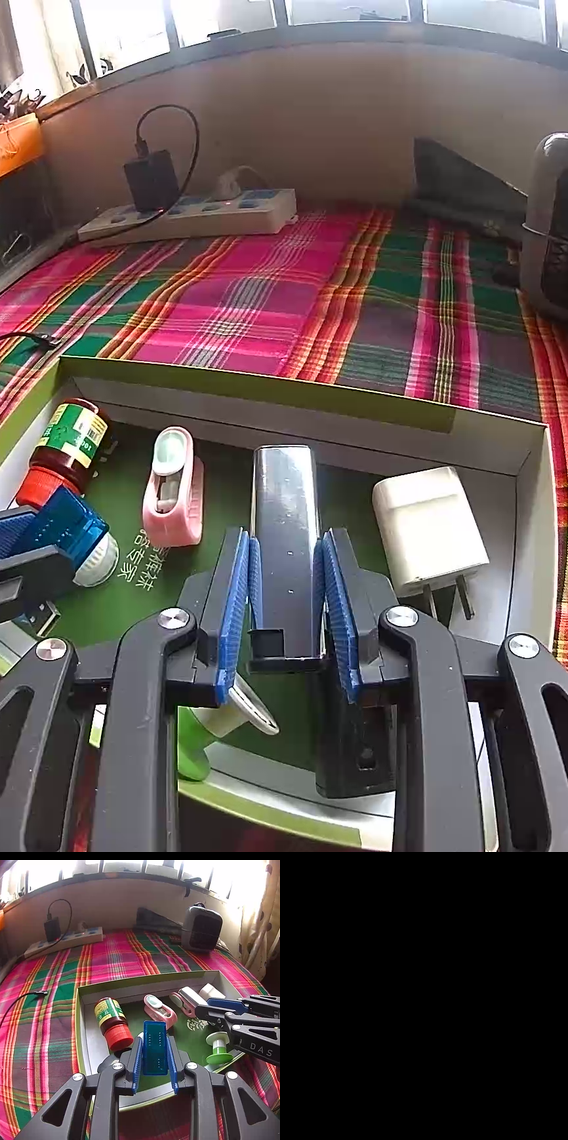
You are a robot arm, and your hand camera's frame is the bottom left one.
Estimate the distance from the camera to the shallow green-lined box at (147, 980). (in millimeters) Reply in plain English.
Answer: The distance from the camera to the shallow green-lined box at (147, 980) is 185 mm.
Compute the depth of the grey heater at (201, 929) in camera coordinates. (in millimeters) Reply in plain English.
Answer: From where the picture was taken, the grey heater at (201, 929) is about 292 mm away.
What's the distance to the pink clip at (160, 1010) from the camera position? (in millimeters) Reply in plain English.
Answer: From where the picture was taken, the pink clip at (160, 1010) is about 164 mm away.
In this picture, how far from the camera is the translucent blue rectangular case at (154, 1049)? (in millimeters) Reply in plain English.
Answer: The translucent blue rectangular case at (154, 1049) has a depth from the camera of 116 mm.
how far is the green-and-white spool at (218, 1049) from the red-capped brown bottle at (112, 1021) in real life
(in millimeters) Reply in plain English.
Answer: A string stretched from the red-capped brown bottle at (112, 1021) to the green-and-white spool at (218, 1049) would measure 121 mm.
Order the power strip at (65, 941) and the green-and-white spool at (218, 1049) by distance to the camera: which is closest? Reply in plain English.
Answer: For the power strip at (65, 941) versus the green-and-white spool at (218, 1049), closer to the camera is the green-and-white spool.
